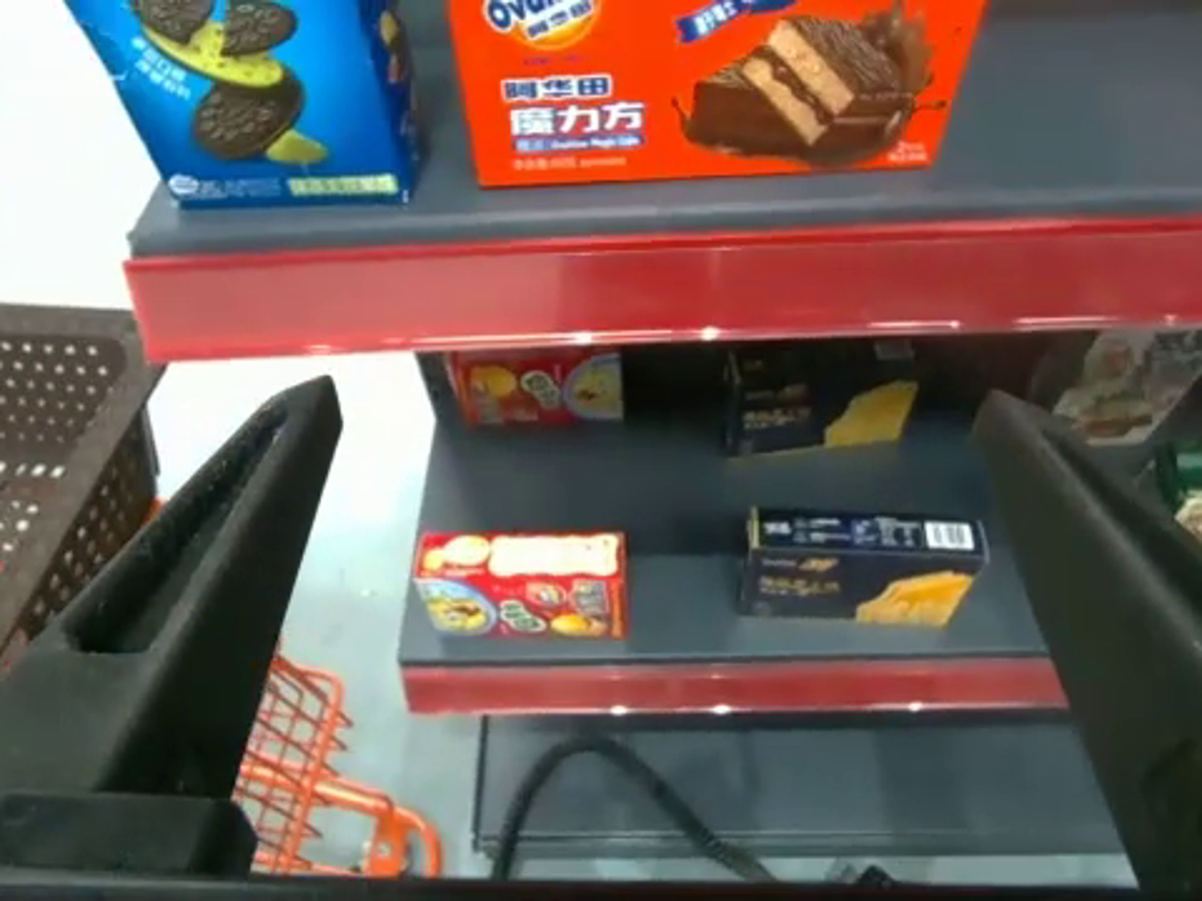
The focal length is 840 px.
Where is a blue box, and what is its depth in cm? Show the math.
Location: (266, 83)
Endpoints: (126, 103), (411, 103)
Apparent span = 411 - 126 = 285 px
Actual span ≈ 9.7 cm
Distance = focal length · actual span / apparent span = 840 · 9.7 / 285 = 28.6 cm
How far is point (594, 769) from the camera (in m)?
1.054
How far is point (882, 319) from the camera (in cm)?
31.4
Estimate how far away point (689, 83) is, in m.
0.282
